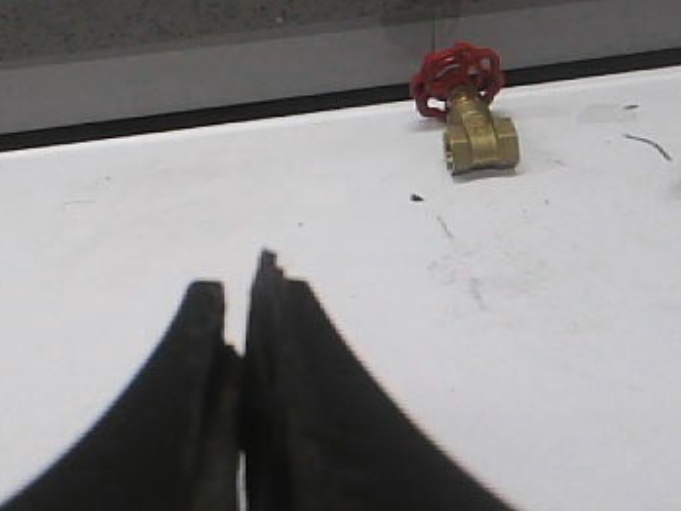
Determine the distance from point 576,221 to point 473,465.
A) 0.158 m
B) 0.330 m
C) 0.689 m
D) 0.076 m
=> A)
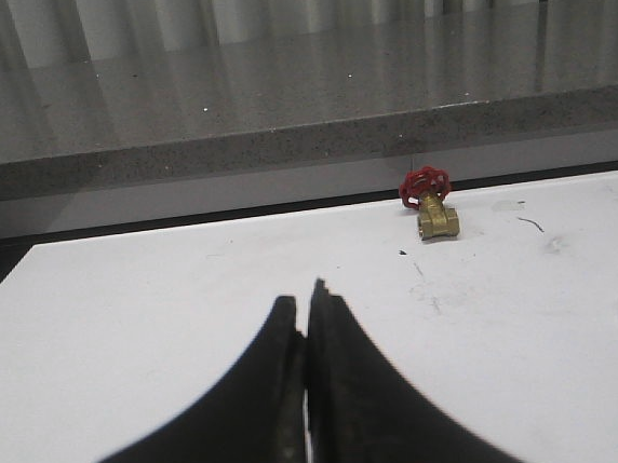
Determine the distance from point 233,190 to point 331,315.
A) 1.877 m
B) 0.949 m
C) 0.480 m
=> C)
